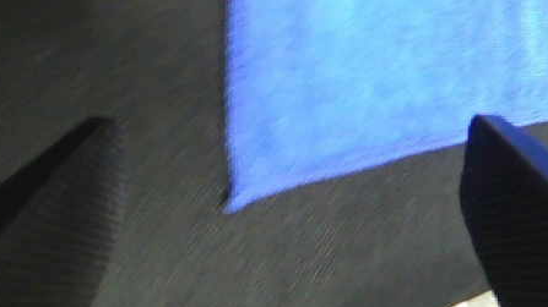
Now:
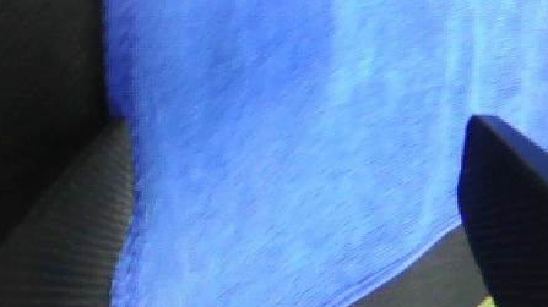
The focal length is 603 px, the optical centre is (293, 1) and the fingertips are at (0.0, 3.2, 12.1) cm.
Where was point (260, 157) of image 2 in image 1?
[338, 1]
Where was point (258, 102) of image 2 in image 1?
out of view
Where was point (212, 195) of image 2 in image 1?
[301, 15]
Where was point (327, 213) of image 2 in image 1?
[392, 70]
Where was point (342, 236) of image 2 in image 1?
[404, 94]
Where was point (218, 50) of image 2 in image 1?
out of view
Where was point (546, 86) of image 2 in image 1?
out of view
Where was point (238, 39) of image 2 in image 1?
out of view
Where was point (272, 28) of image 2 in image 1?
out of view
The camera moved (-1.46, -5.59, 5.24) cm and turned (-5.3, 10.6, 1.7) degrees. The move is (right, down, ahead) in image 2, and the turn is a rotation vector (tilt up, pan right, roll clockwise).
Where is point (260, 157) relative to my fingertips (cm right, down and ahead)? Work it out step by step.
Match in image 1: (338, 1)
Lens distortion: small
With the camera's turn undone = (338, 1) rotated by (5.3, -10.6, -1.7) degrees = (225, -55)
Disparity in y = -55 - 157 = -212 px
Pixels from centre = -55 - 1 = -56 px
Depth = (focal length * move down - pixels from centre * move ahead) / disparity = (603 * (-5.59) - (-56) * 5.24) / (-212) = (-3370.77 - (-293.44)) / (-212) = -3077.33 / (-212) = 14.5 cm
Right of the camera = (x - centre x) * depth / focal length = (260 - 293) * 14.5 / 603 = -0.8 cm
Down from the camera = (y - centre y) * depth / focal length = (157 - 1) * 14.5 / 603 = 3.8 cm
Offset = (right, down, depth) - fingertips = (-0.8, 3.8, 14.5) - (0.0, 3.2, 12.1) = (-0.8, 0.6, 2.4) cm
Would the fingertips close on that exact spot? no
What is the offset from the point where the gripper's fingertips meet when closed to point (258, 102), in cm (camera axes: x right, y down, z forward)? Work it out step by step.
Match in image 1: out of view, so can't triangulate
Depth by eye: about 14.2 cm
Right of the camera = (x - centre x) * depth / focal length = (258 - 293) * 14.2 / 603 = -0.8 cm
Down from the camera = (y - centre y) * depth / focal length = (102 - 1) * 14.2 / 603 = 2.4 cm
Offset = (right, down, depth) - fingertips = (-0.8, 2.4, 14.2) - (0.0, 3.2, 12.1) = (-0.8, -0.8, 2.1) cm
Would the fingertips close on that exact spot? no
